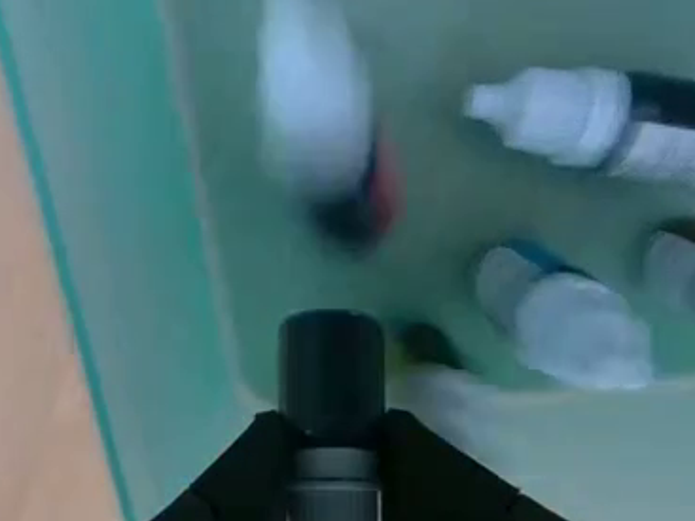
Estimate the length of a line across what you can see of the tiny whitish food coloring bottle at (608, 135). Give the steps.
Physical span ≈ 1.6 cm
Opposite edges: (603, 172), (619, 73)
Span in pixels = √((619 - 603)² + (172 - 73)²) = 100 px
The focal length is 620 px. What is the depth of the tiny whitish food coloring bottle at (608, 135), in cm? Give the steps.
Distance from the camera = focal length · physical span / span in pixels = 620 · 1.6 / 100 = 9.9 cm
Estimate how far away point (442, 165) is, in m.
0.127
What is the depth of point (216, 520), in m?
0.066
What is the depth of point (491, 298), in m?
0.123
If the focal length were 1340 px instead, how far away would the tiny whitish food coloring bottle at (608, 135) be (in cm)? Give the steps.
Distance from the camera = focal length · physical span / span in pixels = 1340 · 1.6 / 100 = 21.4 cm
